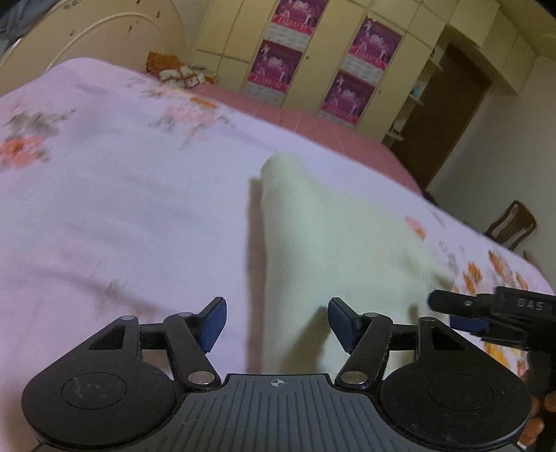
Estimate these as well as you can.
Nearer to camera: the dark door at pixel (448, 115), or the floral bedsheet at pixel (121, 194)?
the floral bedsheet

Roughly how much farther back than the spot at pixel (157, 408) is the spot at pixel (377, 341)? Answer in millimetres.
33 millimetres

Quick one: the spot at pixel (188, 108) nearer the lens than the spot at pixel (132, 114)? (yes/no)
no

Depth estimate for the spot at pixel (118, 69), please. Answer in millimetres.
331 millimetres

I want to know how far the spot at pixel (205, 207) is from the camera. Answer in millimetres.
225 millimetres

